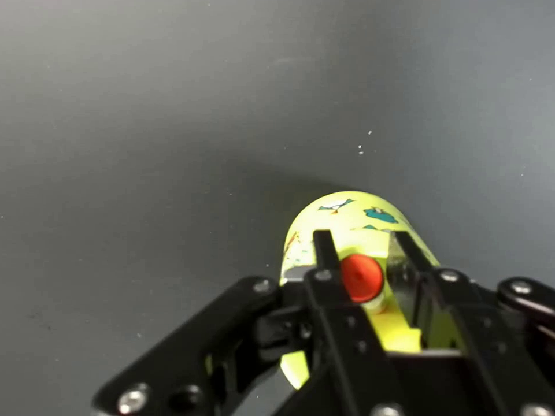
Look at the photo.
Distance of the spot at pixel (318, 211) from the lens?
~248 mm.

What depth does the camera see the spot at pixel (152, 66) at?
~253 mm.

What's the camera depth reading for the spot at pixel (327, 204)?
~254 mm.

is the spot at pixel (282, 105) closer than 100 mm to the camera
No.

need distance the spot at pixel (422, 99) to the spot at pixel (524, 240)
~118 mm.

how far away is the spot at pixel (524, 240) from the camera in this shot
~277 mm.

